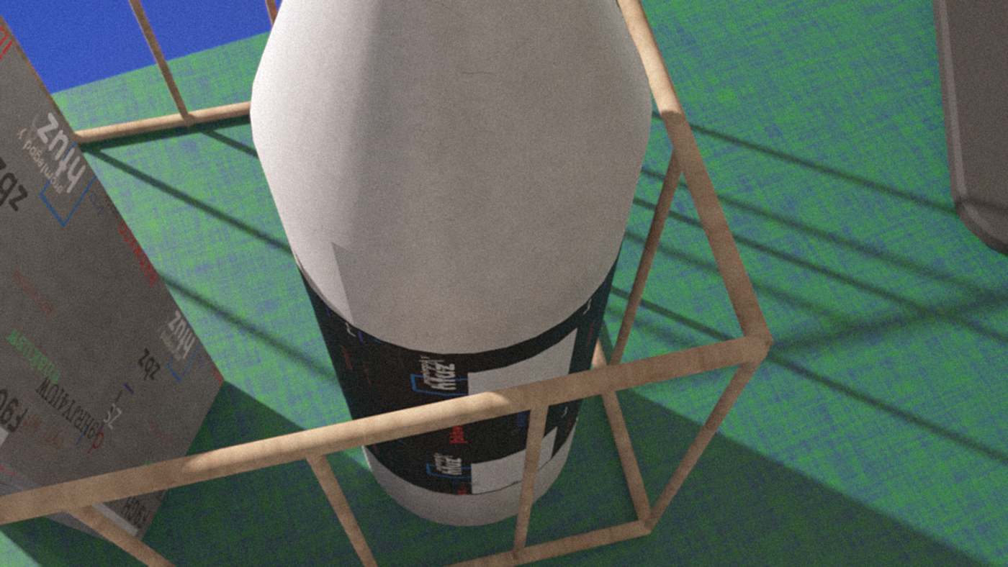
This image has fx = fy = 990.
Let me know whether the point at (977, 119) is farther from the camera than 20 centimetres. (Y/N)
Y

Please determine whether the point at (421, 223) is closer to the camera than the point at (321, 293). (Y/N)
Y

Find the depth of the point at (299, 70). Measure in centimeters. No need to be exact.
16 centimetres

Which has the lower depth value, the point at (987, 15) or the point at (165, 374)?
The point at (165, 374)

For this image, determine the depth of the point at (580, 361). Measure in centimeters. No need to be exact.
25 centimetres

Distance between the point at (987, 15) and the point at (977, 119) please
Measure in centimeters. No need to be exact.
6 centimetres

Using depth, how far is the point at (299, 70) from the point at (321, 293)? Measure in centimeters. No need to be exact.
6 centimetres

